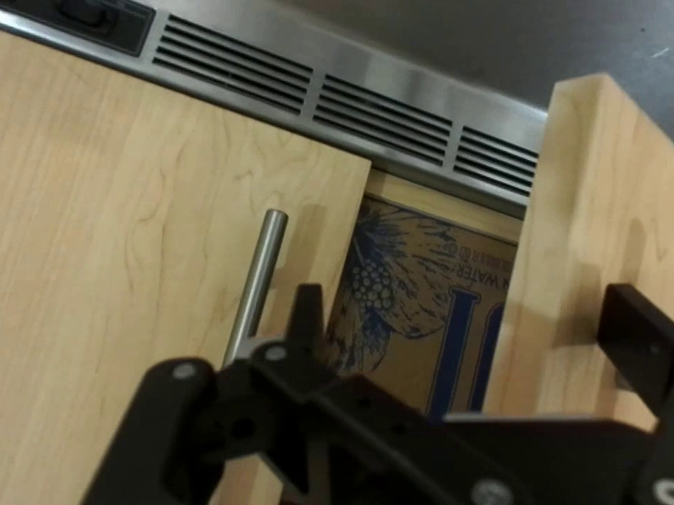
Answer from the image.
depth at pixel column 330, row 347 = 29.8 cm
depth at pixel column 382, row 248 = 31.3 cm
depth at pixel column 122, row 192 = 27.0 cm
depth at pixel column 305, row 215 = 28.5 cm
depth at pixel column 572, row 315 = 14.7 cm
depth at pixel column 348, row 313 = 30.3 cm
